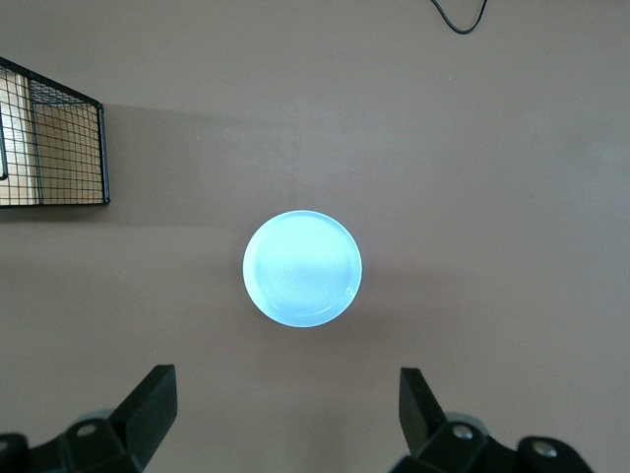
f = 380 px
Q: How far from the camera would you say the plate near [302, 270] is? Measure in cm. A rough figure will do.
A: 61
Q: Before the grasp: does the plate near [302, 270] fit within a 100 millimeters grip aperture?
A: No.
